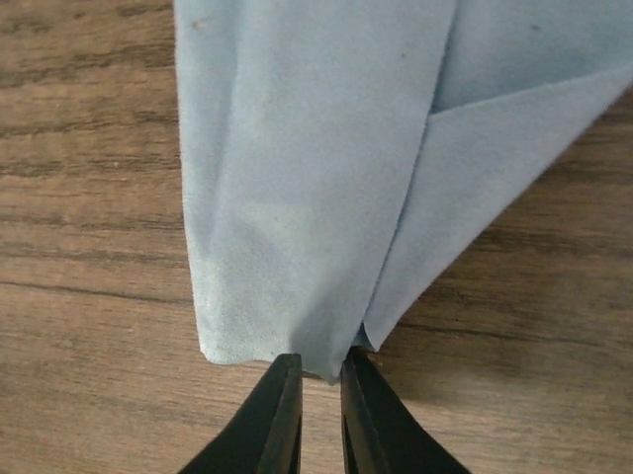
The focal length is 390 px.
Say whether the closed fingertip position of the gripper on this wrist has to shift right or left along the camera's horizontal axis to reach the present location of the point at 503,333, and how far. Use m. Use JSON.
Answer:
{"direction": "right", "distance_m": 0.040}

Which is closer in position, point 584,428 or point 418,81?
point 418,81

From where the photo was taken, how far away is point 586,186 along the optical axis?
0.232ft

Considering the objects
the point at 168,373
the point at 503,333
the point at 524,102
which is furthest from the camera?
the point at 168,373

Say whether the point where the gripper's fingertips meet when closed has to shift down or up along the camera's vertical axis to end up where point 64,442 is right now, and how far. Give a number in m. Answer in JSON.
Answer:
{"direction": "down", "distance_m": 0.038}

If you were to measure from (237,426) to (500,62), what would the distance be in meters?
0.073

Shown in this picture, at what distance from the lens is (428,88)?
0.066 meters

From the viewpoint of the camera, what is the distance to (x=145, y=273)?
10.0 centimetres

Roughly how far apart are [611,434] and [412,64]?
9.3 centimetres

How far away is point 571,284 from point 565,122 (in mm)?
34

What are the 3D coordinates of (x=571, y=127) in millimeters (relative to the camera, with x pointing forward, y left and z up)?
(63, -42, 18)

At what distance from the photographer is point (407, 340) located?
0.090 m

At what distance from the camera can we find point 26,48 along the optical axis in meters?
0.085

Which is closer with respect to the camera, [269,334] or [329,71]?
[329,71]

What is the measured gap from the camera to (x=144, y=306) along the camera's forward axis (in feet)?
0.341

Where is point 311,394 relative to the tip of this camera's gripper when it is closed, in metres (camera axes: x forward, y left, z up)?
(0.007, 0.003, -0.007)

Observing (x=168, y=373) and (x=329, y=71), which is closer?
(x=329, y=71)

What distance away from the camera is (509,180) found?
0.067m

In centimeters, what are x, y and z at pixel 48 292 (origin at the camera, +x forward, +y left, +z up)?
(11.0, 7.6, -1.6)

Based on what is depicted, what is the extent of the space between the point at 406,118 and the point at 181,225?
57 millimetres

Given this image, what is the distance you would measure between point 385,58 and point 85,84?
66mm

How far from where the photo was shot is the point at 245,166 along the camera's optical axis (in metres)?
0.079

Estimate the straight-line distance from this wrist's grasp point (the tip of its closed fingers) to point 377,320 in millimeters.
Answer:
23

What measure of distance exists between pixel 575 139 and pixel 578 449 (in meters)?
0.073

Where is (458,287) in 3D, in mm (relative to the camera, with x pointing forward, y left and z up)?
(83, -31, -11)

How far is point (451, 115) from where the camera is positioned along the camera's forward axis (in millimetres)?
66

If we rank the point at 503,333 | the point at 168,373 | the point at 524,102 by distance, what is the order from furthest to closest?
the point at 168,373 > the point at 503,333 > the point at 524,102
